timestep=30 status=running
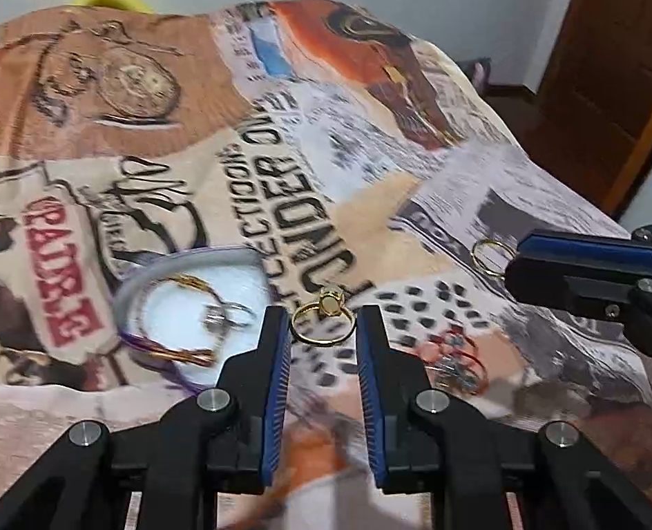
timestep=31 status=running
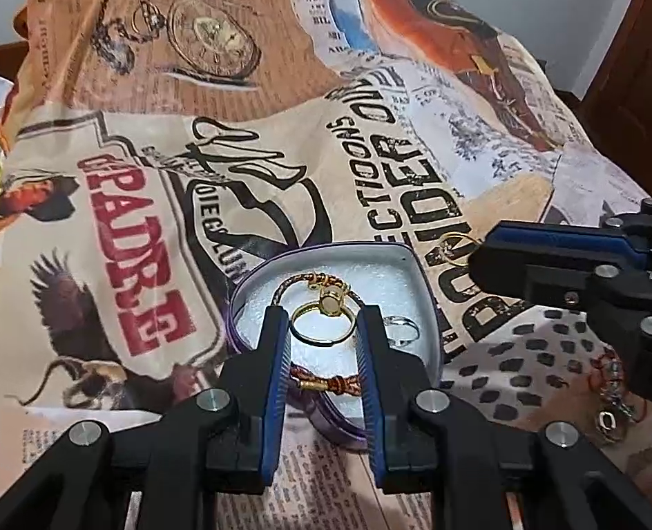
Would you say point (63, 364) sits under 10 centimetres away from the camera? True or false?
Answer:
false
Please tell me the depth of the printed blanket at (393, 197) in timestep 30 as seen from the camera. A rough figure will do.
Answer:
I'd estimate 32 centimetres.
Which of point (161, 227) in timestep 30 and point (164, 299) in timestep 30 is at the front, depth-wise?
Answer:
Point (164, 299) in timestep 30 is closer.
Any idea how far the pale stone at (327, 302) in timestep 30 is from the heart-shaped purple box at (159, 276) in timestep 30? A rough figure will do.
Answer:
Estimated: 11 centimetres.
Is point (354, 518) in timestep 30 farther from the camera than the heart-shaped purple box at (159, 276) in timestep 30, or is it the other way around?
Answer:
Probably the heart-shaped purple box at (159, 276) in timestep 30.
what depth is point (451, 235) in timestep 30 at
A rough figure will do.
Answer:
31 centimetres.
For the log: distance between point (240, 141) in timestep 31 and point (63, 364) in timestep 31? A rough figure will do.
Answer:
Somewhere around 25 centimetres.
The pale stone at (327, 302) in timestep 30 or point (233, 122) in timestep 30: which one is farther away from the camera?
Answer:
Point (233, 122) in timestep 30 is more distant.
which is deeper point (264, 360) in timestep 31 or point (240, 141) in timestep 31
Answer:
Farther: point (240, 141) in timestep 31
